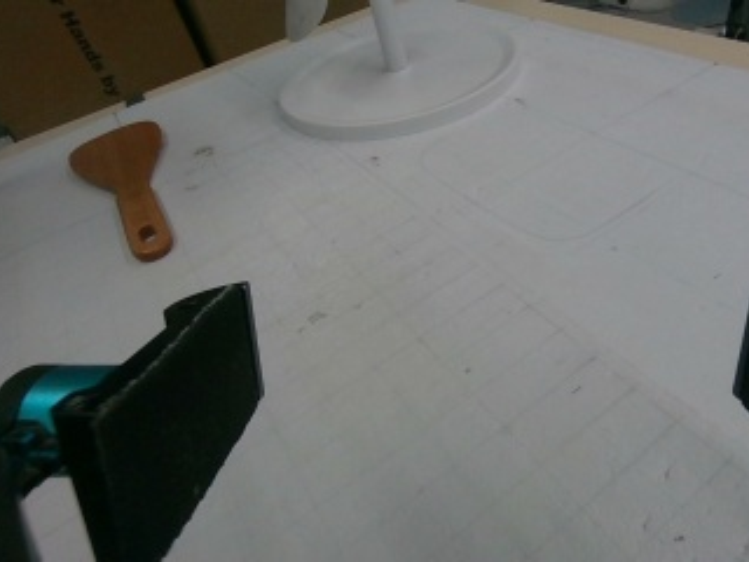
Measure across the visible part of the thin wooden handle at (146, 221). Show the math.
True span: about 2.6 cm
Edge pixels: (124, 229), (164, 216)
Span in pixels = sqrt((164 - 124)^2 + (229 - 216)^2) = 42 px
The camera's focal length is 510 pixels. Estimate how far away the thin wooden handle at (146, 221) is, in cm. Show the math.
Depth = focal length * true span / span in pixels = 510 * 2.6 / 42 = 31.6 cm
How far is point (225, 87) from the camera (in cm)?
50.7
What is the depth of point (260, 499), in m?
0.19
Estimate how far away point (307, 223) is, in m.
0.31
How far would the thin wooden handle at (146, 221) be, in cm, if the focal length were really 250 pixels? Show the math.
Depth = focal length * true span / span in pixels = 250 * 2.6 / 42 = 15.5 cm
